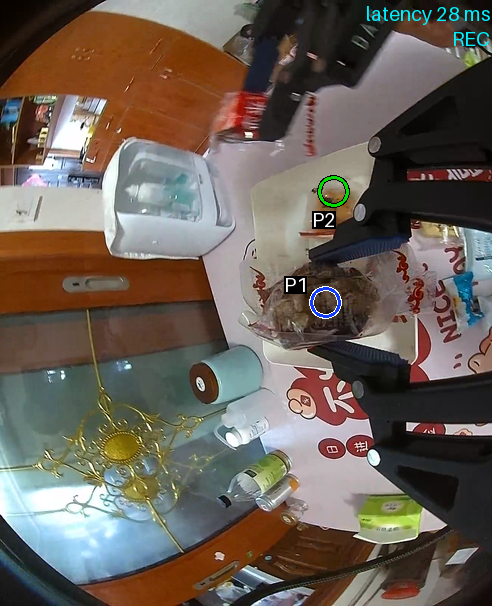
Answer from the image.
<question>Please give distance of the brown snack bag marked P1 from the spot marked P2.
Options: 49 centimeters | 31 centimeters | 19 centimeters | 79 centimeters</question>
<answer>31 centimeters</answer>
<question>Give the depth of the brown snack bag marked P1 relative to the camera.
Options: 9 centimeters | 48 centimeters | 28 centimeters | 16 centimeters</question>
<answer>9 centimeters</answer>
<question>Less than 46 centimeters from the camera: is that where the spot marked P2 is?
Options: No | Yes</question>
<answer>Yes</answer>
